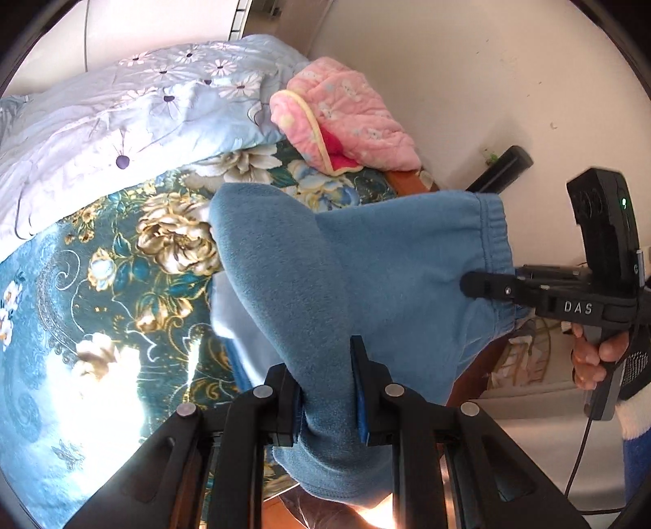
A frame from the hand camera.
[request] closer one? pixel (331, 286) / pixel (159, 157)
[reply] Pixel (331, 286)
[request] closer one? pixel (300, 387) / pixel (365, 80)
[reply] Pixel (300, 387)
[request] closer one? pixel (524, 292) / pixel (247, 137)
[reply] Pixel (524, 292)
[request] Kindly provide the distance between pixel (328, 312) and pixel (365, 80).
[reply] 84.3 cm
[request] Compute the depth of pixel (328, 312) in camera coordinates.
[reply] 10.9 cm
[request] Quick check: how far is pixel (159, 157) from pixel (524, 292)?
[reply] 60.5 cm
